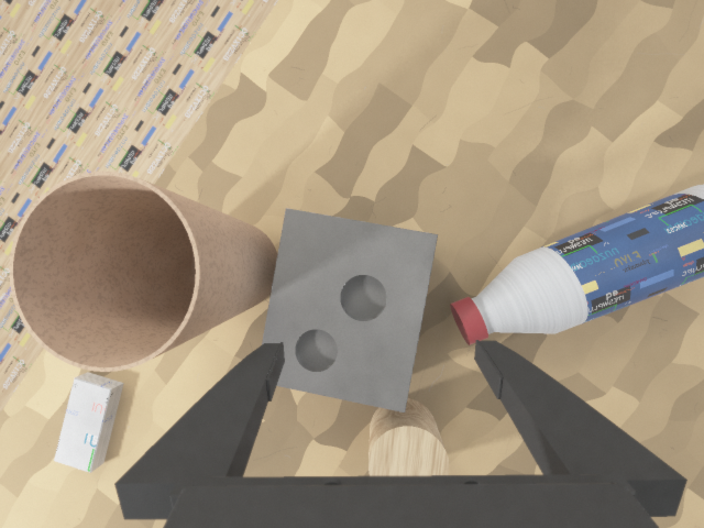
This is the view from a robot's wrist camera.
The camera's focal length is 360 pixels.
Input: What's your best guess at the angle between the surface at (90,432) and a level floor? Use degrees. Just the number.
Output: 0
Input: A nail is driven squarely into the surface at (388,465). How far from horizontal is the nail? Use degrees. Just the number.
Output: 90
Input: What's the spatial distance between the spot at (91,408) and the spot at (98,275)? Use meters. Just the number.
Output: 0.151
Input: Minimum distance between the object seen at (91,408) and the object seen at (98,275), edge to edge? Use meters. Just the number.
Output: 0.097
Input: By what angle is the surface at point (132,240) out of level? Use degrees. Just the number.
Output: 87
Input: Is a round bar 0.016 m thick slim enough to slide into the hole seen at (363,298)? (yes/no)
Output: yes
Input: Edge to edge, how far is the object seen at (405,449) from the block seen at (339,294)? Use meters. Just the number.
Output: 0.014
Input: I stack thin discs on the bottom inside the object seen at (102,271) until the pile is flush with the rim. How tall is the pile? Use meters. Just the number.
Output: 0.134
